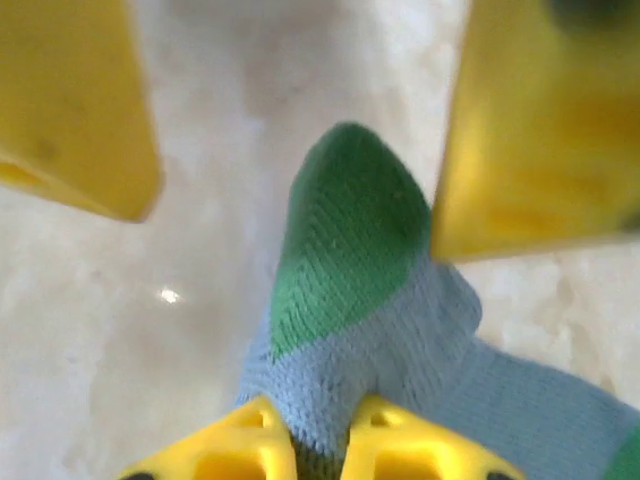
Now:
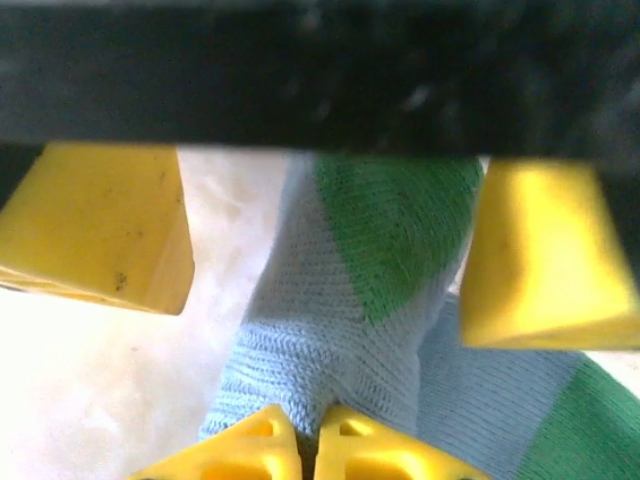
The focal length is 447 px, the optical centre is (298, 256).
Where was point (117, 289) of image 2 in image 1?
moved
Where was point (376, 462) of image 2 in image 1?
moved
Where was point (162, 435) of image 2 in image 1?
[14, 311]
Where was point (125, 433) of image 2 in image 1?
out of view
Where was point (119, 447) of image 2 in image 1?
out of view
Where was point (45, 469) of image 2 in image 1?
out of view
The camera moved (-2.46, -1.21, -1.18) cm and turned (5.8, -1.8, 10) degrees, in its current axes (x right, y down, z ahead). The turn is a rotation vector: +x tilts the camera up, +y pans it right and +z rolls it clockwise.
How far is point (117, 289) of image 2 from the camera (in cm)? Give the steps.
In image 1: it moved, so can't triangulate
Depth by eye: about 7.8 cm
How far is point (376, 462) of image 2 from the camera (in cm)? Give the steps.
In image 1: it moved, so can't triangulate
Depth by eye: about 7.1 cm
